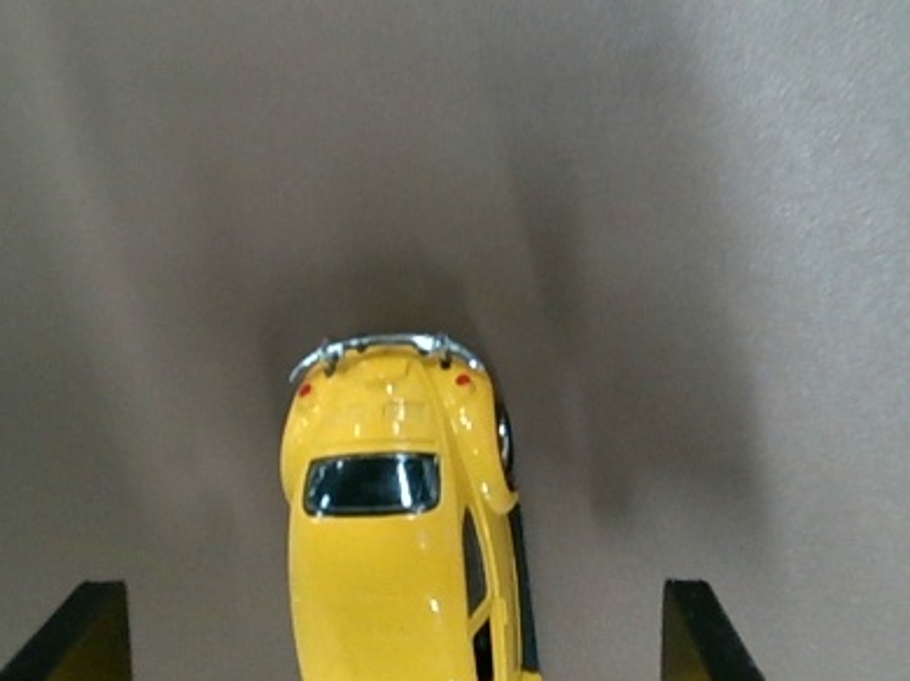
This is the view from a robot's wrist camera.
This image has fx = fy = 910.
Right now, the yellow beetle car at column 402, row 609 is 3 mm from the gripper tips.
